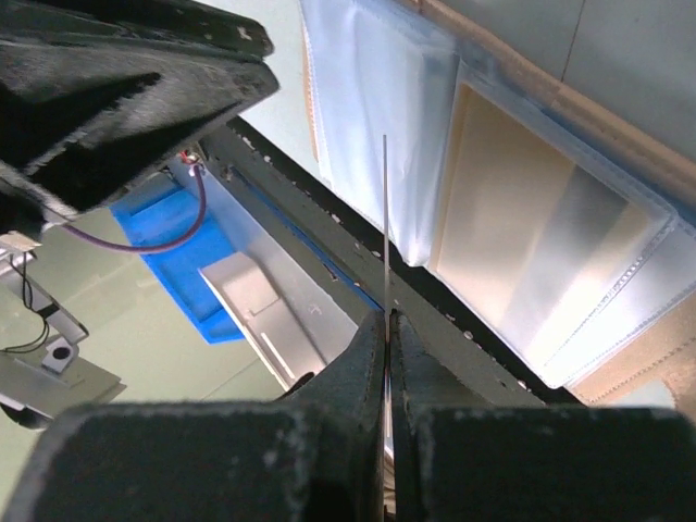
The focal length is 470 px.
The distance between the camera and the surface at [616, 108] comes out to 0.09 meters.
The z-distance from the camera to the surface at [104, 306] is 1.49 meters.
Between the surface at [620, 108] and the surface at [301, 293], the more distant from the lens is the surface at [301, 293].
The real-world distance between the surface at [431, 367] and the surface at [606, 78] is approximately 0.07 meters.
Looking through the camera, the surface at [431, 367] is about 0.09 meters away.
The surface at [606, 78] has a depth from the camera of 0.09 meters.
The straight-line distance between the surface at [301, 293] and the surface at [616, 108] is 0.41 meters.
